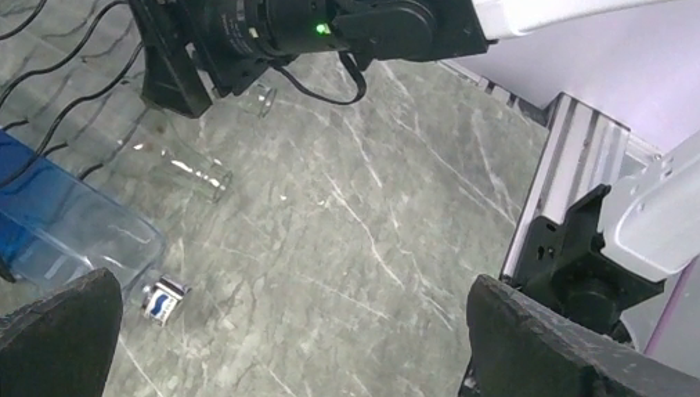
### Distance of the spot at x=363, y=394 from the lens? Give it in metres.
0.473 metres

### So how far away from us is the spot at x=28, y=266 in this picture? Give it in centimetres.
40.9 centimetres

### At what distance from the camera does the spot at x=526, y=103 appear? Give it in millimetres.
726 millimetres

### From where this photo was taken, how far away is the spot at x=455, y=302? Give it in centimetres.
54.2 centimetres

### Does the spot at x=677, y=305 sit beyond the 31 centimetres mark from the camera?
Yes

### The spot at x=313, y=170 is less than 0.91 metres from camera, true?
Yes

